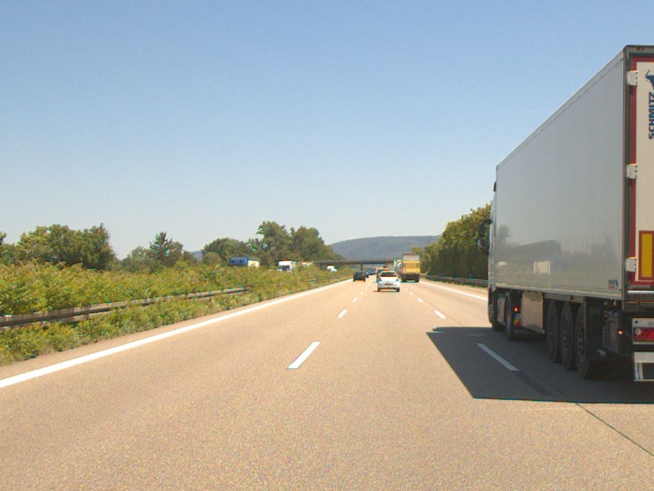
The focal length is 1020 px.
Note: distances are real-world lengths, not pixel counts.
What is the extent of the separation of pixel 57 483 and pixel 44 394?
546 cm

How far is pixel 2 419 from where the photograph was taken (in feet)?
35.0

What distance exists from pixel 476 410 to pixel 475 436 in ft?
5.95

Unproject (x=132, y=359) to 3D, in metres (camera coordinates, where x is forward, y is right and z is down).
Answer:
(17.82, -3.31, 1.86)

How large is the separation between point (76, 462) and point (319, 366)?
8.43 metres

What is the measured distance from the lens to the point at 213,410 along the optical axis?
11.2m

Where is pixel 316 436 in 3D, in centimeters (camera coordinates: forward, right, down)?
(956, -10, 170)

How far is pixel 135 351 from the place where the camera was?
19538 mm

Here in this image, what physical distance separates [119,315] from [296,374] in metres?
9.85

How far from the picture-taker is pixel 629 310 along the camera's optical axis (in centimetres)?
1280

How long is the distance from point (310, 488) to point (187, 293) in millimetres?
27353

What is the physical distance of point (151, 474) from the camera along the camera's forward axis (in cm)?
773

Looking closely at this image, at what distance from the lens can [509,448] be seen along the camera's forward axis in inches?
346

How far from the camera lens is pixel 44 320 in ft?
66.0

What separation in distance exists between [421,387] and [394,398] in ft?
4.31

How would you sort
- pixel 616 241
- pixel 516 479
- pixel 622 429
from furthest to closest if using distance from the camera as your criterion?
pixel 616 241
pixel 622 429
pixel 516 479

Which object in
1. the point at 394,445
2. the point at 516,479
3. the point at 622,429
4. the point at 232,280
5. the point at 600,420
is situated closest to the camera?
the point at 516,479

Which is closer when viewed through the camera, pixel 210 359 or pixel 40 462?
pixel 40 462

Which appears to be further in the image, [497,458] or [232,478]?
[497,458]

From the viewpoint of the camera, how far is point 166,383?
46.0 feet

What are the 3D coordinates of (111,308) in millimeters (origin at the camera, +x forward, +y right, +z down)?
(24897, -5114, 1433)

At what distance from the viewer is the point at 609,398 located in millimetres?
12199

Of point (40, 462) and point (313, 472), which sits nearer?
point (313, 472)
